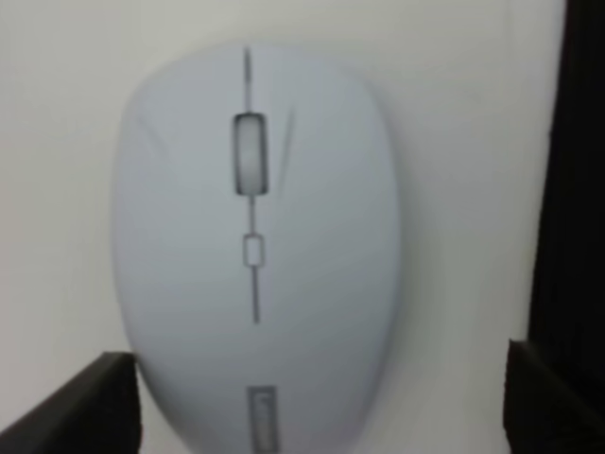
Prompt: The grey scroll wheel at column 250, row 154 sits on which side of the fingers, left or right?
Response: left

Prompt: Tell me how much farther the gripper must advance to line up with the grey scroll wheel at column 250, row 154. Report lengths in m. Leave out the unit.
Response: 0.008

